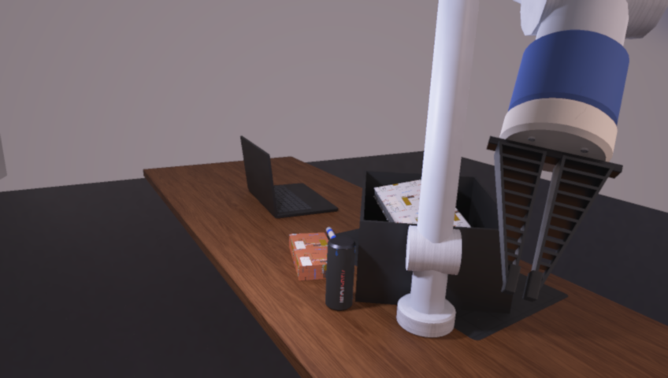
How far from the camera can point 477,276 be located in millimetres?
868

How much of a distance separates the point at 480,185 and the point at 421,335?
482 mm

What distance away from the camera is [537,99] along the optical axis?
31.4cm

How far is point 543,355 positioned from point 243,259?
650 millimetres

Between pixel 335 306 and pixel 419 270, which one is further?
pixel 335 306

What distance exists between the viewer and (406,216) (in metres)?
1.046

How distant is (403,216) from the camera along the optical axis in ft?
3.433

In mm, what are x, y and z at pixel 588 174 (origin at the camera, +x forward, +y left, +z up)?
(307, -171, 10)

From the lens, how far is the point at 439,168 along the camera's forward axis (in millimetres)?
735

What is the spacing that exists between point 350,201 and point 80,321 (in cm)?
174.5

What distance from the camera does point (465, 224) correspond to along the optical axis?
1.025m

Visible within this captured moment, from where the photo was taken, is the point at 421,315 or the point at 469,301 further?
the point at 469,301

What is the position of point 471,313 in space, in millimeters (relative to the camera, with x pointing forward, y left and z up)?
(881, -265, -239)

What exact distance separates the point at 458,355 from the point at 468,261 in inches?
7.17

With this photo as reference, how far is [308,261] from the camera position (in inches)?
38.99

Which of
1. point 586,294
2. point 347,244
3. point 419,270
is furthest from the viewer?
point 586,294

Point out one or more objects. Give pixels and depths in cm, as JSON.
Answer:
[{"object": "can", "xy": [339, 273], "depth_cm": 84.3}, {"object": "box", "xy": [309, 255], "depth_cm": 101.8}, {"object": "laptop", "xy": [285, 194], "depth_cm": 153.1}]

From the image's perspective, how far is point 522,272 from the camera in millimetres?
1063
